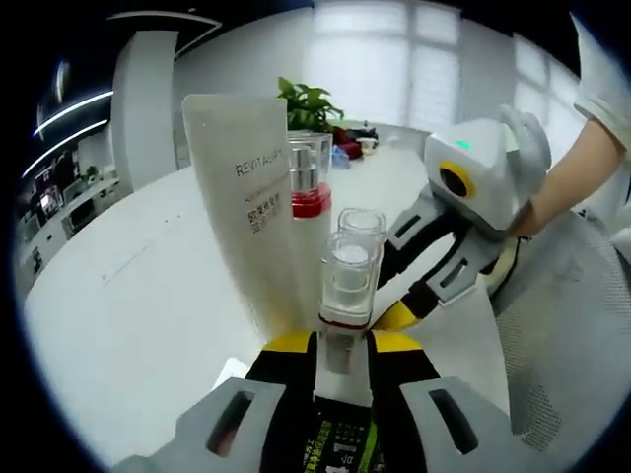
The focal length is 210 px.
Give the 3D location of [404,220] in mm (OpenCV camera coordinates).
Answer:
(59, -20, 173)

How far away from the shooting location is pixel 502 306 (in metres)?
0.21

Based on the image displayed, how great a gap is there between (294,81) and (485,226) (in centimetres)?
244.0

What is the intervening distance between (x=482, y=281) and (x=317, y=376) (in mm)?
256

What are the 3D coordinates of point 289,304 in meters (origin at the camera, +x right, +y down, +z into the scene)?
(-0.027, 0.035, 0.114)

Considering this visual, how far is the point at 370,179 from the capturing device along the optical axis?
59.6 centimetres

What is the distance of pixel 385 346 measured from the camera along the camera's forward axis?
90mm

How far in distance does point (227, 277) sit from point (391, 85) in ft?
7.38

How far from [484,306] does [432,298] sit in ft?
0.48

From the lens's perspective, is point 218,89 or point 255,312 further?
point 218,89

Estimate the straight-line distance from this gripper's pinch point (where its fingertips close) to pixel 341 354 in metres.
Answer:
0.03

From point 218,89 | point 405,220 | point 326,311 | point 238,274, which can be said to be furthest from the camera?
point 218,89

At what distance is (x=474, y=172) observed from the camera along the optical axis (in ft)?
0.29

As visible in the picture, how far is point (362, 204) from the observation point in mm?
437

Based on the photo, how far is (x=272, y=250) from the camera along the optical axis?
3.56 inches

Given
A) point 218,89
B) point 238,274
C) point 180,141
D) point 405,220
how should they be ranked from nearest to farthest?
point 238,274
point 405,220
point 218,89
point 180,141

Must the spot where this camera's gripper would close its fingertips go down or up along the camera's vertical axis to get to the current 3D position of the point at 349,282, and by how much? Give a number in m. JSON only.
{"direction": "up", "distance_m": 0.031}

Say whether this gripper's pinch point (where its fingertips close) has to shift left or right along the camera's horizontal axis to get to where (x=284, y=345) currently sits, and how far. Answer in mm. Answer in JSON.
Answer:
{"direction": "left", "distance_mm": 23}

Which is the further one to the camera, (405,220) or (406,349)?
(405,220)

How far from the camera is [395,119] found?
1.81 meters

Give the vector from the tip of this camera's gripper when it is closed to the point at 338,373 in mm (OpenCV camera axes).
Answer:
(5, 59, 26)

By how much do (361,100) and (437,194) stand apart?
215.0cm

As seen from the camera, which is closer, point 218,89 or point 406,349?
point 406,349

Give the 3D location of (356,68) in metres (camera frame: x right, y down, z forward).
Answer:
(0.209, -1.785, 1.578)

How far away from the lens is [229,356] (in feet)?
0.50

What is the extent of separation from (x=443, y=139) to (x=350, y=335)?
12.8 centimetres

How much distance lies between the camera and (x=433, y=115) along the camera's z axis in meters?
1.69
